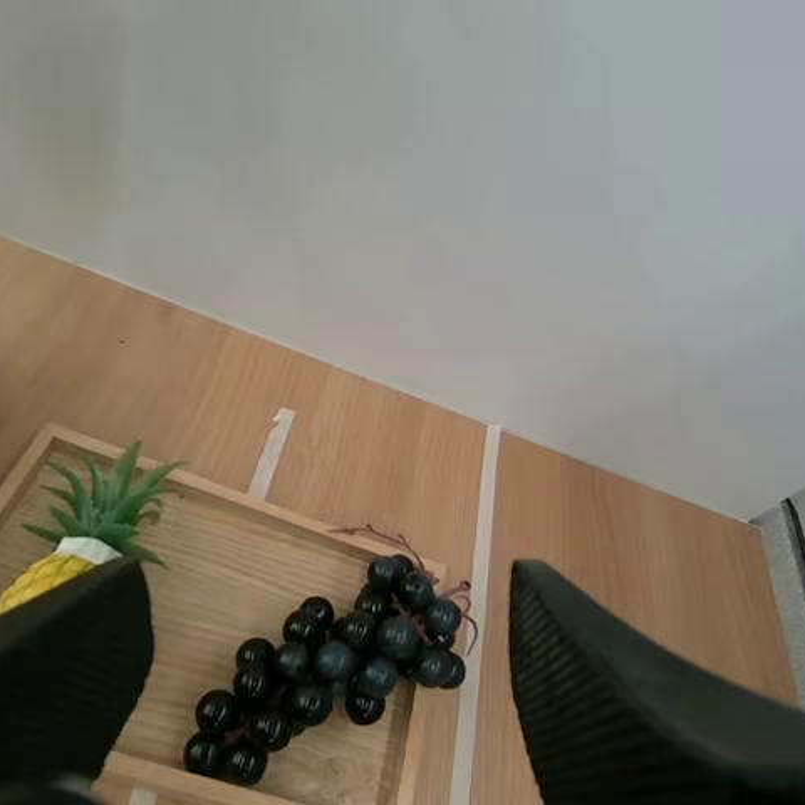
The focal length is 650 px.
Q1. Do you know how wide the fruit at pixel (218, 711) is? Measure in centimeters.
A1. 2.0cm

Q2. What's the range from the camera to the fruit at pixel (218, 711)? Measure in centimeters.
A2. 31.5cm

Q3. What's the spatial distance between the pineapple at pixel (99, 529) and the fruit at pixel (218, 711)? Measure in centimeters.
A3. 10.8cm

